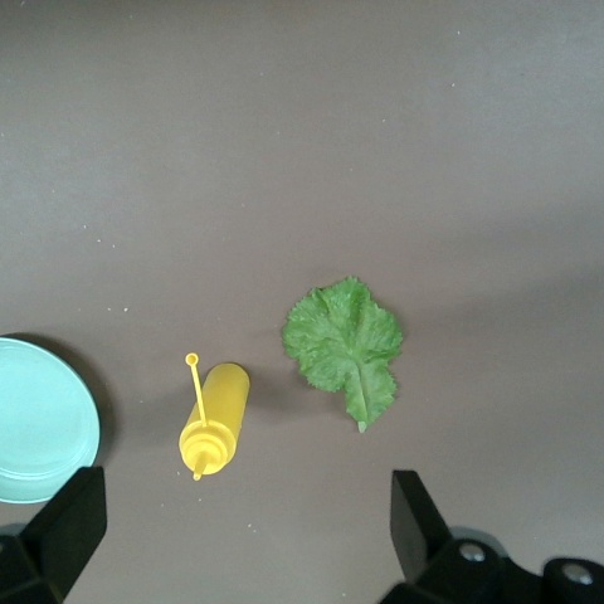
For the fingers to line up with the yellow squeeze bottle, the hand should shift 49 mm to the left.
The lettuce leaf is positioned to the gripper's right.
